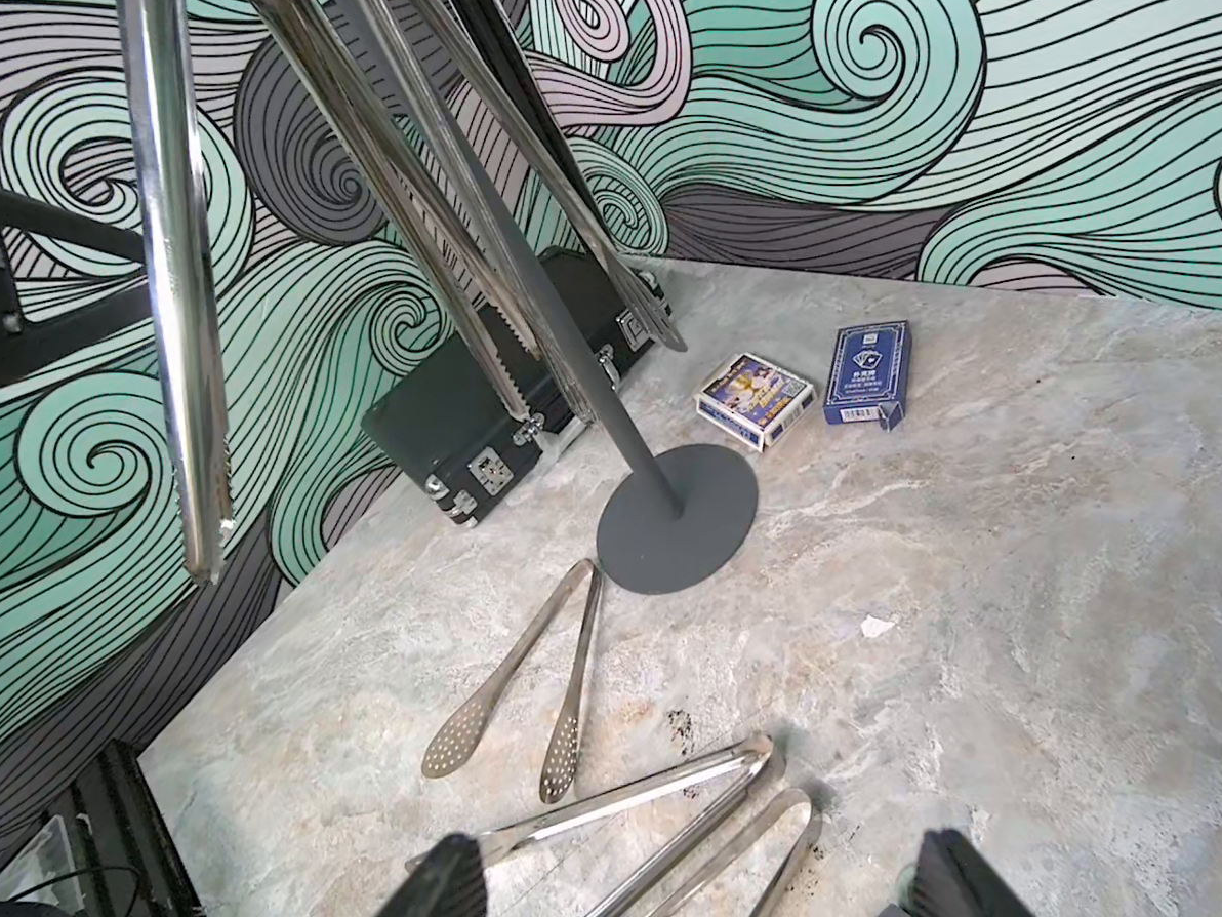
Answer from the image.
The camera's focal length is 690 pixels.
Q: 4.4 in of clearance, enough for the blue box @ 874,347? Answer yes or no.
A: yes
